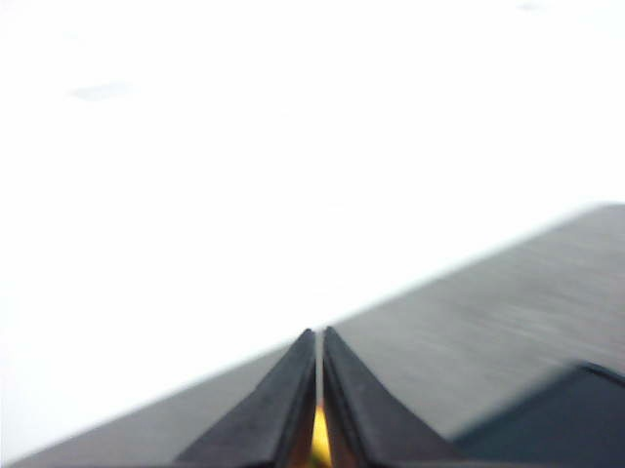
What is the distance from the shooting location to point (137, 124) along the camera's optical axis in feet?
2.08

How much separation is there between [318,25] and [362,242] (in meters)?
0.38

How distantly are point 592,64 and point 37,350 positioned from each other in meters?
1.22

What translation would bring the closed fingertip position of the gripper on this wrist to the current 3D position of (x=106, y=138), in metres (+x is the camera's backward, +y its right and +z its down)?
(-0.498, -0.298, -0.163)

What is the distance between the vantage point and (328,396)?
107mm

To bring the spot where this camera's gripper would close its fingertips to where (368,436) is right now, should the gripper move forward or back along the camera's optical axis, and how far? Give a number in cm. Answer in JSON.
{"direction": "back", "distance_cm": 5.1}

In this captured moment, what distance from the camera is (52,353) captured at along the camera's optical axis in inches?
25.52

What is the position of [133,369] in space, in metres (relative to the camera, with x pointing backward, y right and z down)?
(-0.702, -0.294, 0.213)

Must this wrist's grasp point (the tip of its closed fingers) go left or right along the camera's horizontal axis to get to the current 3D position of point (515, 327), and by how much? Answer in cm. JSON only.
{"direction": "right", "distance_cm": 30.7}

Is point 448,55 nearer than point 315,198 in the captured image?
No

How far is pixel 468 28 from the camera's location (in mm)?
843

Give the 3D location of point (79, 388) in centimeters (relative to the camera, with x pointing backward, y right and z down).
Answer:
(-67.3, -36.3, 23.3)

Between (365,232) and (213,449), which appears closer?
(213,449)

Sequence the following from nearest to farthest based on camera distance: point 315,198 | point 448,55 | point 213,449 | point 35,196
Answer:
point 213,449, point 35,196, point 315,198, point 448,55

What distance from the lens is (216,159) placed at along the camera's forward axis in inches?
27.30

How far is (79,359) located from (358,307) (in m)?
0.48

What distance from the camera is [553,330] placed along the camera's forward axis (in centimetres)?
67.5

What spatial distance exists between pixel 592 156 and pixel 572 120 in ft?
0.39

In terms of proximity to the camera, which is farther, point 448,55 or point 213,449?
point 448,55

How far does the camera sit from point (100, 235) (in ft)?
2.11

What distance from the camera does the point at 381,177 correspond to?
32.79 inches

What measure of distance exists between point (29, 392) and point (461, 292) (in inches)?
28.66

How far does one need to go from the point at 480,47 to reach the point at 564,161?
36.1 cm

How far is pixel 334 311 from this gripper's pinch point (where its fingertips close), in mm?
733

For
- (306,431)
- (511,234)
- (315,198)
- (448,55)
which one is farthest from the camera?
(511,234)

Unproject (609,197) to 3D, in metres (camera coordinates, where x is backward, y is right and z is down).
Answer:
(-1.123, 0.731, -0.094)

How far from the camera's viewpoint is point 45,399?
65.6 cm
